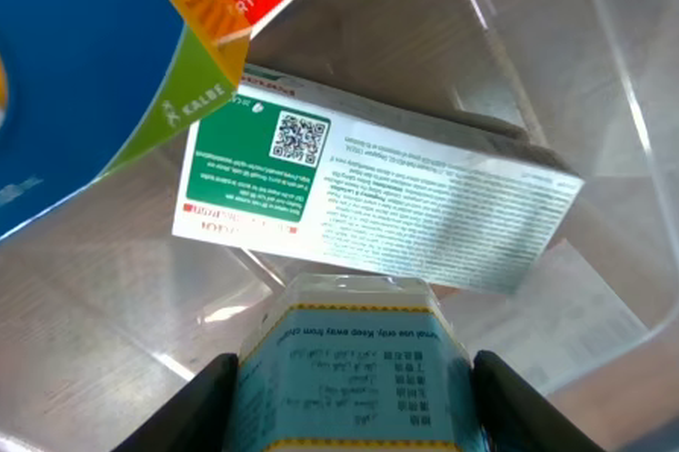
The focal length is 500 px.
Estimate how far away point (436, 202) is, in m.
0.151
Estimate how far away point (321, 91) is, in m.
0.148
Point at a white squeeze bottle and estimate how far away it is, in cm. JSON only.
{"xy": [354, 407], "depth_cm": 6.7}
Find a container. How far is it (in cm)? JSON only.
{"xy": [600, 37], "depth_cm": 17.1}
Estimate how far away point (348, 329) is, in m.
0.077
